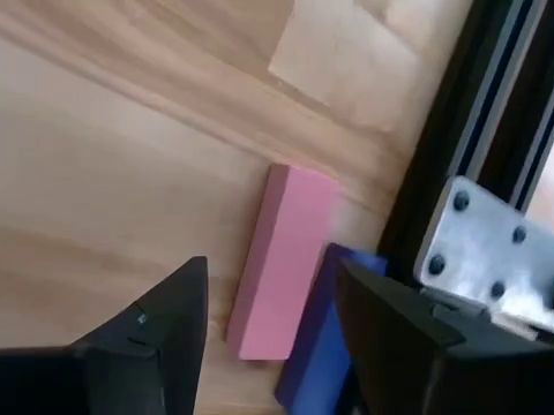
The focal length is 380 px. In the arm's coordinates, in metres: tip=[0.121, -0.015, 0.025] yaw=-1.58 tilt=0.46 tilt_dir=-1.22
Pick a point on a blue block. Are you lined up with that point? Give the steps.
Blue block: at (319, 363)
Spot straight below the gripper: (225, 233)
Offset right in the image: about 0.039 m
Offset up in the image: about -0.061 m
Image right, in the arm's axes = (cos(yaw), sin(yaw)) = (cos(-1.58), sin(-1.58)) = (-0.009, -1.000)
Image up, in the arm's axes = (-sin(yaw), cos(yaw)) = (1.000, -0.009)
Move = offset right * image right + offset up * image up = 0.039 * (-0.009, -1.000) + (-0.061) * (1.000, -0.009) = (-0.061, -0.038) m
New position = tip + move = (0.121, -0.015) + (-0.061, -0.038) = (0.060, -0.053) m
Distance to move = sqrt((-0.061)^2 + (-0.038)^2) = 0.072 m
Lined up (within 0.02 m)? 0.072 >= 0.02, so no
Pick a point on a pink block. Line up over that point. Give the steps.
Pink block: at (292, 225)
Spot straight below the gripper: (225, 233)
Offset right in the image: about 0.024 m
Offset up in the image: about 0.003 m
Image right, in the arm's axes = (cos(yaw), sin(yaw)) = (cos(-1.58), sin(-1.58)) = (-0.009, -1.000)
Image up, in the arm's axes = (-sin(yaw), cos(yaw)) = (1.000, -0.009)
Move = offset right * image right + offset up * image up = 0.024 * (-0.009, -1.000) + 0.003 * (1.000, -0.009) = (0.003, -0.024) m
New position = tip + move = (0.121, -0.015) + (0.003, -0.024) = (0.124, -0.039) m
Distance to move = sqrt(0.003^2 + (-0.024)^2) = 0.024 m
Lined up already (within 0.02 m)? 0.024 >= 0.02, so no
